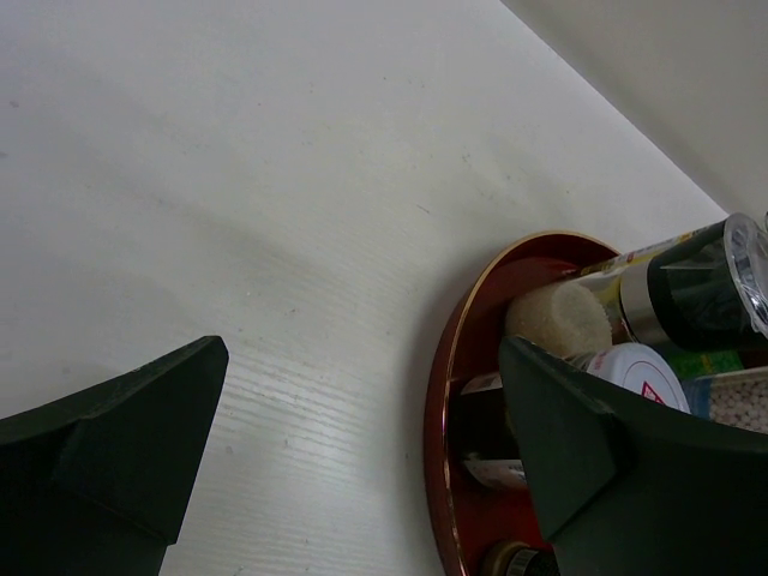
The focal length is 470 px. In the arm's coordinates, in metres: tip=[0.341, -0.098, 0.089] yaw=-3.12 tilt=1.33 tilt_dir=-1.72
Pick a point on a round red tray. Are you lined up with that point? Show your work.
Round red tray: at (473, 516)
Going straight down, the gripper lands at: (268, 388)
Error right in the image ≈ 0.117 m
Error up in the image ≈ -0.056 m
Image right, in the arm's axes = (cos(yaw), sin(yaw)) = (cos(-3.12), sin(-3.12)) = (-1.000, -0.022)
Image up, in the arm's axes = (-sin(yaw), cos(yaw)) = (0.022, -1.000)
Move = error right × image right + error up × image up = 0.117 × (-1.000, -0.022) + (-0.056) × (0.022, -1.000) = (-0.118, 0.053) m
Target = tip + move = (0.341, -0.098) + (-0.118, 0.053) = (0.223, -0.045) m
Distance to move = √((-0.118)² + 0.053²) = 0.129 m
Lined up (within 0.02 m)? 0.129 ≥ 0.02, so no
